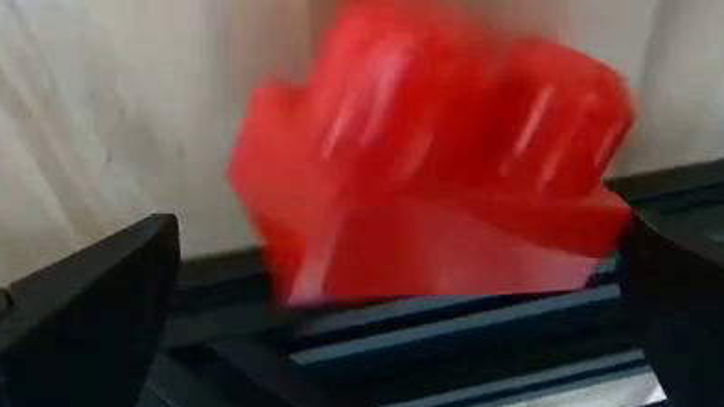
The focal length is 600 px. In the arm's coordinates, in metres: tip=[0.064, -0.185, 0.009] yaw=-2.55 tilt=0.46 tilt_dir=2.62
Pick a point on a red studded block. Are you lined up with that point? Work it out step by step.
Red studded block: at (432, 150)
Going straight down, the gripper lands at: (395, 235)
Error right in the picture ~ 0.001 m
Error up in the picture ~ 0.029 m
Picture right, in the arm's axes = (cos(yaw), sin(yaw)) = (cos(-2.55), sin(-2.55)) = (-0.830, -0.558)
Picture up, in the arm's axes = (-sin(yaw), cos(yaw)) = (0.558, -0.830)
Move = error right * picture right + error up * picture up = 0.001 * (-0.830, -0.558) + 0.029 * (0.558, -0.830) = (0.015, -0.025) m
Goal = tip + move = (0.064, -0.185) + (0.015, -0.025) = (0.079, -0.210) m
Length of the move = sqrt(0.015**2 + (-0.025)**2) = 0.029 m
Lined up (within 0.02 m)? 0.029 >= 0.02, so no
